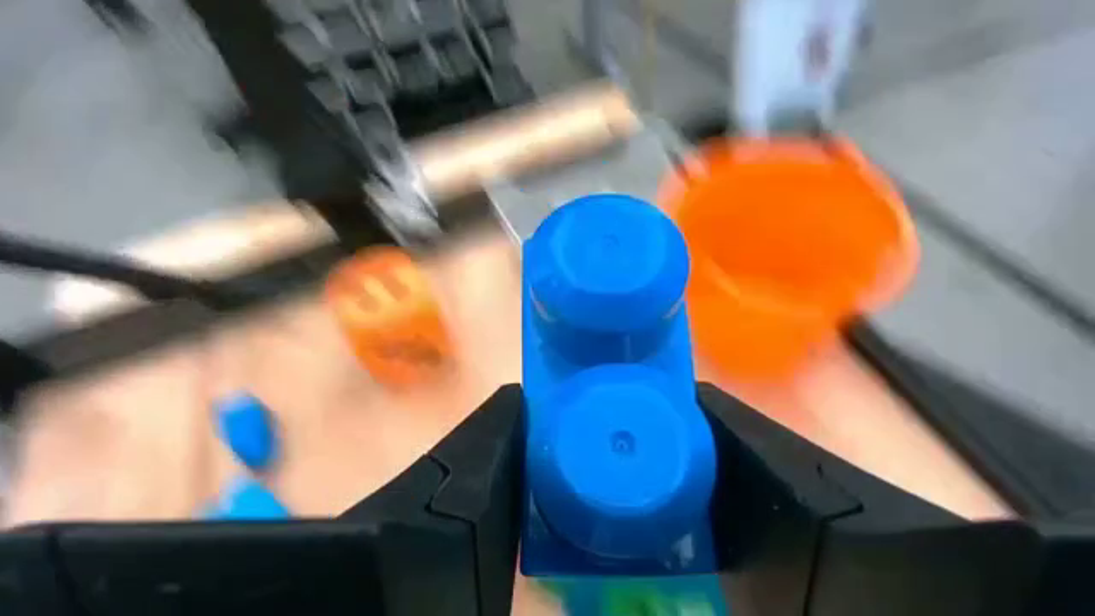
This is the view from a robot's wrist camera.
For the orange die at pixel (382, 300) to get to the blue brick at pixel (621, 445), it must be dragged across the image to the right.
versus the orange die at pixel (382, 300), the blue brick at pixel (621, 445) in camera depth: closer
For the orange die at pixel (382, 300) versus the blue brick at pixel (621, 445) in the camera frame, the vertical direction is up.
